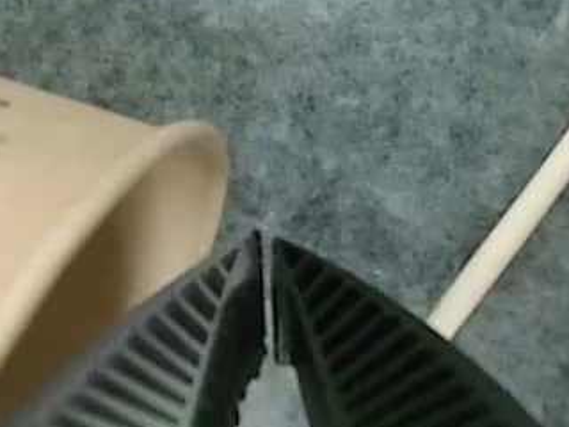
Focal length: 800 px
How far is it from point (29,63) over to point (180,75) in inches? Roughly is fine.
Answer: 1
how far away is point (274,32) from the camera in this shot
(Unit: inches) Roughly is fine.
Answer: 6
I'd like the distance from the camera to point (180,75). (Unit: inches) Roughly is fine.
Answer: 6
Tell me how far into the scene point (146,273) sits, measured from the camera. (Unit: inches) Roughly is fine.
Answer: 6
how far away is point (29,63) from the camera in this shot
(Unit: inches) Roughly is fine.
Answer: 6
